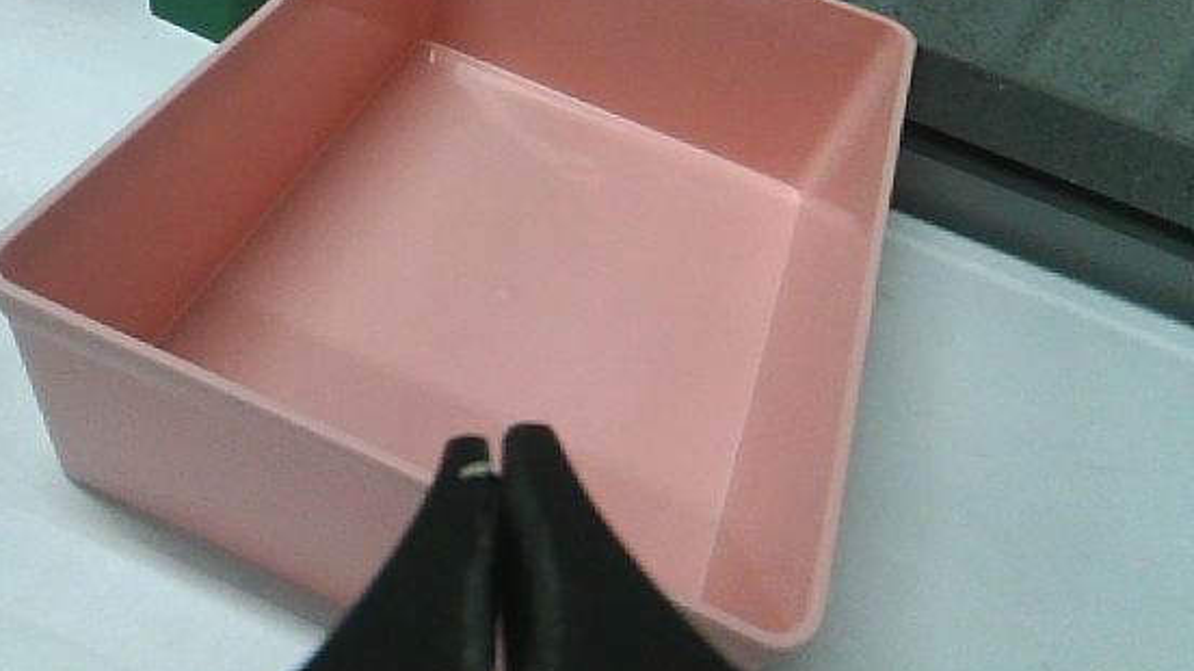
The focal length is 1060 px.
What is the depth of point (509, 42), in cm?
55.4
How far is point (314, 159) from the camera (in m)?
0.48
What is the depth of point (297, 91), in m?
0.44
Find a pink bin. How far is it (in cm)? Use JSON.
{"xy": [548, 165], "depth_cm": 51.9}
